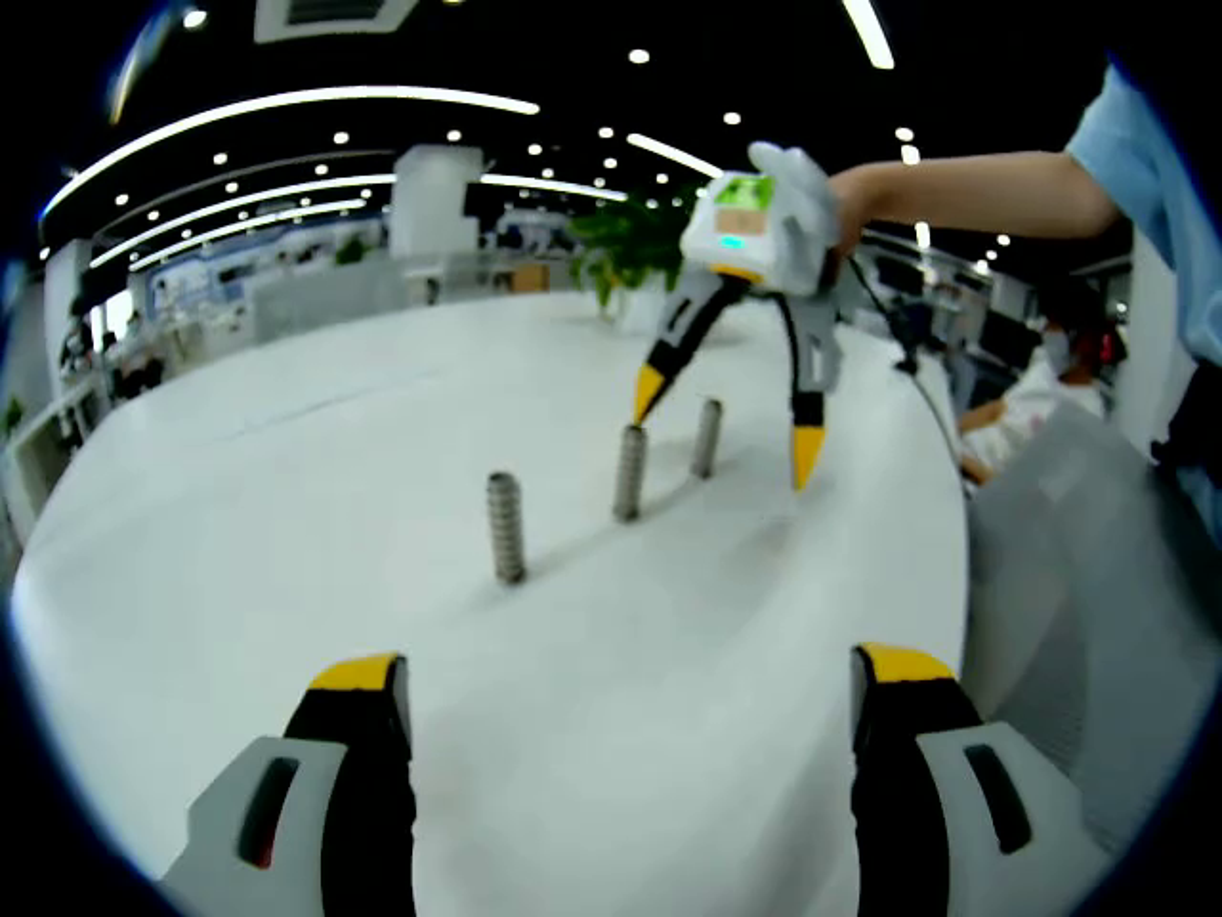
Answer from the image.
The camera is 0.149 m above the work surface.
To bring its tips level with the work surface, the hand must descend 0.041 m.
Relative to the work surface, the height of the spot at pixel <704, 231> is 0.165 m.
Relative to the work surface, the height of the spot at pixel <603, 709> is 0.000 m.
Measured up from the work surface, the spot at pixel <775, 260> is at 0.156 m.
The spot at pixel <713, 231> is 0.165 m above the work surface.
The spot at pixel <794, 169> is 0.203 m above the work surface.
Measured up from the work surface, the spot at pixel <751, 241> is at 0.163 m.
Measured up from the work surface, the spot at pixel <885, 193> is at 0.239 m.
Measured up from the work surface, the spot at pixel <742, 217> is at 0.175 m.
